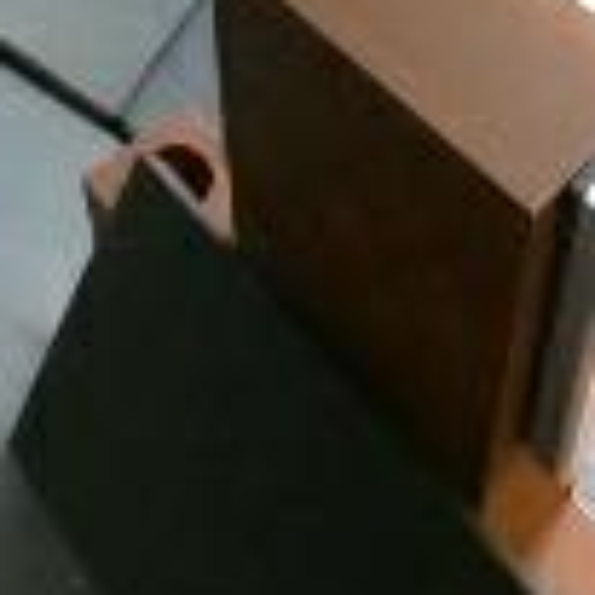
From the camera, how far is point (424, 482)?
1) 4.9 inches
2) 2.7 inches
1
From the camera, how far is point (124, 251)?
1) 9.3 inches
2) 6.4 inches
2
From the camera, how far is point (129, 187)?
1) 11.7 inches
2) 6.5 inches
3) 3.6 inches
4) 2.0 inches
2
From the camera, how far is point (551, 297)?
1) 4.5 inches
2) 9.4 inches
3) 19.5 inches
1
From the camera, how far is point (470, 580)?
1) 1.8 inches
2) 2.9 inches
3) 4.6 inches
3
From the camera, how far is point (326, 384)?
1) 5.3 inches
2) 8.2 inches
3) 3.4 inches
1
